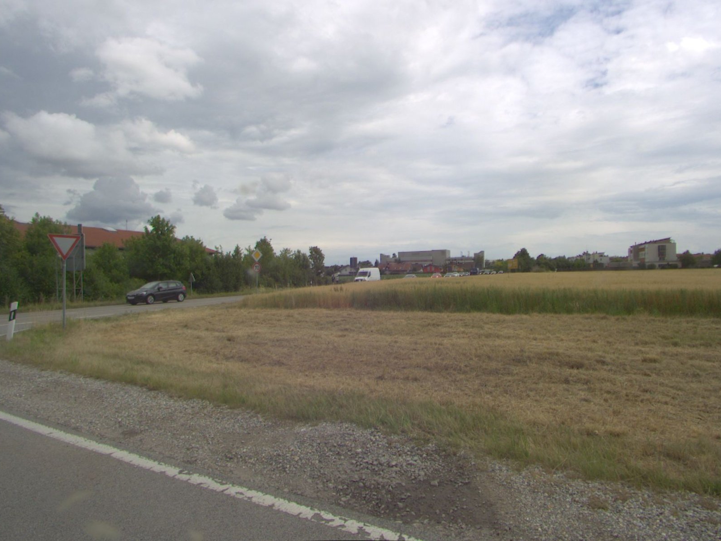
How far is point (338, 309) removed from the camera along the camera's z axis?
19.1 metres

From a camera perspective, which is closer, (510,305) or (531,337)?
(531,337)

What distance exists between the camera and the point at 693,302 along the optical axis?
51.0 ft

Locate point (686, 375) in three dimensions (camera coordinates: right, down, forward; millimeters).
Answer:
(5162, 1602, 7039)

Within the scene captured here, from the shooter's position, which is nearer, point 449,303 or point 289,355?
point 289,355

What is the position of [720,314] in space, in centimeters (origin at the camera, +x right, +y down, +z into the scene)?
(1203, 140, 1490)

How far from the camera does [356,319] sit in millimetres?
15838

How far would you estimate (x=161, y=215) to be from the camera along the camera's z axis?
4581 cm

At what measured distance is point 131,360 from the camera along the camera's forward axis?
27.0 ft

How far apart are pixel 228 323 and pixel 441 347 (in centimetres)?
778

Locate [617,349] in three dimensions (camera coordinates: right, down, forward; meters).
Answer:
(5.30, 1.56, 9.15)

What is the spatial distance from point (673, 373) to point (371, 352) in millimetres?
5261

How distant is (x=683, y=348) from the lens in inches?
377

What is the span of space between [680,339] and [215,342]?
11.0 metres

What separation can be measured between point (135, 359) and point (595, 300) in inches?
617

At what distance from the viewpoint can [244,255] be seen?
67.5m

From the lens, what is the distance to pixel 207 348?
9.31 m

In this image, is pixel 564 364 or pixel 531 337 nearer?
pixel 564 364

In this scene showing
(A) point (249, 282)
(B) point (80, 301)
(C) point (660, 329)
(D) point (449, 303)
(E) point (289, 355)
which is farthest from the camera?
(A) point (249, 282)

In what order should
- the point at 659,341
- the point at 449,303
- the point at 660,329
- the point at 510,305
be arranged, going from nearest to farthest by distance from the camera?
the point at 659,341 → the point at 660,329 → the point at 510,305 → the point at 449,303

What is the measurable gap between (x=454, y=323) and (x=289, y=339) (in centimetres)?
560

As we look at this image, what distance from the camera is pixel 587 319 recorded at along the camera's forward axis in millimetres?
14650

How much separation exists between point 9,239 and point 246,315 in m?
26.8
